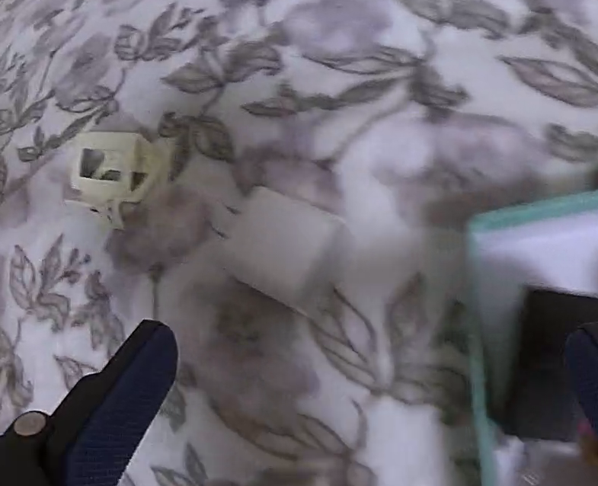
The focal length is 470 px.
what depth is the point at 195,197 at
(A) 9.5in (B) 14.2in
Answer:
(A) 9.5in
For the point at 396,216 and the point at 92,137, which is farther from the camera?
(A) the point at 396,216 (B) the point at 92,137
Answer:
(B) the point at 92,137
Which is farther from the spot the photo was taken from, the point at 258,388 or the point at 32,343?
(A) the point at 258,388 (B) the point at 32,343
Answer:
(B) the point at 32,343
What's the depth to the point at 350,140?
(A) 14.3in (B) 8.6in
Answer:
(B) 8.6in
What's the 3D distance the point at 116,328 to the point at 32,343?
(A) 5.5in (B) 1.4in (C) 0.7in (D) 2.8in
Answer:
(D) 2.8in
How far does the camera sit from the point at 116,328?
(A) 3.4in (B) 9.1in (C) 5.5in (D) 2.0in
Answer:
(B) 9.1in
